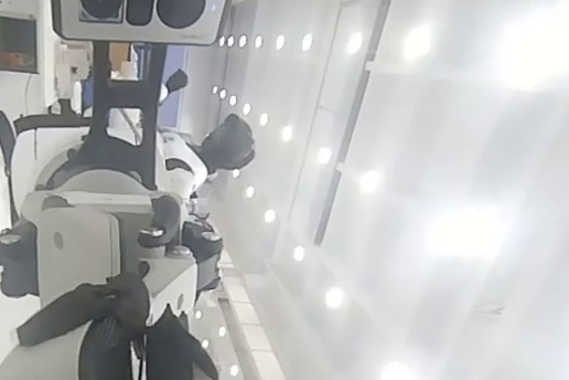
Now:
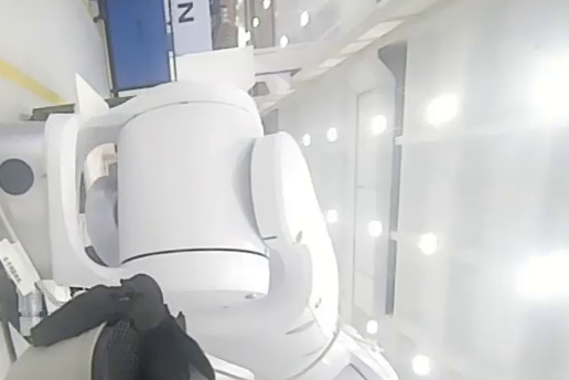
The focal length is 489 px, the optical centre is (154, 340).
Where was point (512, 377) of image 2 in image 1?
[408, 322]
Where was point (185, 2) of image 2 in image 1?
out of view
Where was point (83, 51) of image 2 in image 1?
out of view
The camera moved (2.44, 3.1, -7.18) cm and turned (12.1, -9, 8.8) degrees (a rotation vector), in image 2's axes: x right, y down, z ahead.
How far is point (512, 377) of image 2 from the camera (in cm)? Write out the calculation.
In image 1: (408, 322)
Lens distortion: small
Without the rotation = (408, 322) rotated by (-12.1, 9, -8.8) degrees = (519, 380)
Disparity in x = 519 - 512 = 7 px, too small to triangulate
Estimated depth: about 475.4 cm
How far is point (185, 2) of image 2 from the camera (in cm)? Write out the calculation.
In image 1: out of view, so can't triangulate
Estimated depth: about 553.9 cm
